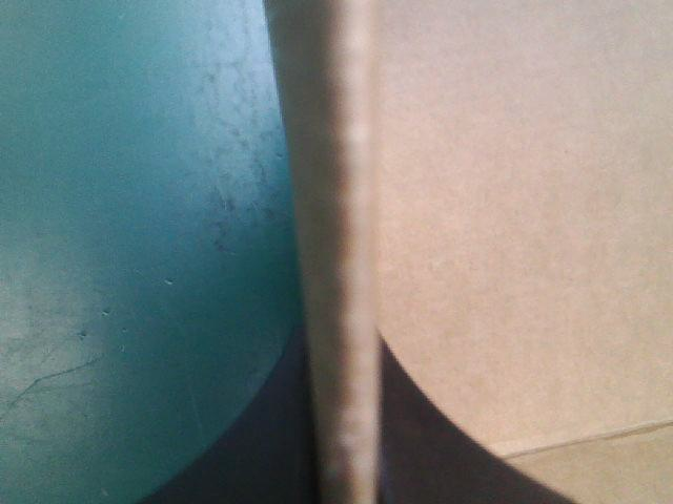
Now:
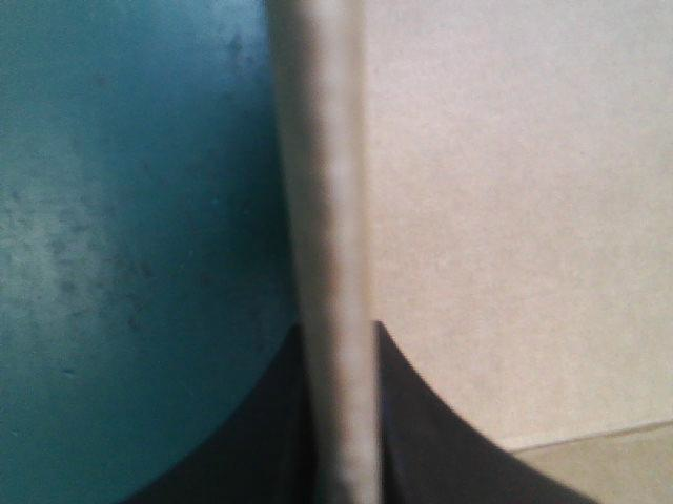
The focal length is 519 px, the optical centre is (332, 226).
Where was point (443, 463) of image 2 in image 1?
on the gripper
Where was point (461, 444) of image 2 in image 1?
on the gripper
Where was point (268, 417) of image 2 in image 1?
on the gripper
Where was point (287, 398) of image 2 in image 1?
on the gripper
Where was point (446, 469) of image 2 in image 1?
on the gripper
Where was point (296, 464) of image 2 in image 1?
on the gripper
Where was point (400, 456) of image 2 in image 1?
on the gripper
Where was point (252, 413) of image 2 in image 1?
on the gripper
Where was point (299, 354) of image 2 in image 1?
on the gripper
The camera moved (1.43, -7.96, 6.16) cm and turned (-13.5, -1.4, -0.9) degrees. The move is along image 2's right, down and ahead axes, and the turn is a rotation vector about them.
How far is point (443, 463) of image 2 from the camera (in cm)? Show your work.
In image 1: it moves with the camera, so can't triangulate
Depth by eye ~ 6.6 cm
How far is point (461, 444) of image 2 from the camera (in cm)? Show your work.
In image 1: it moves with the camera, so can't triangulate
Depth by eye ~ 7.0 cm
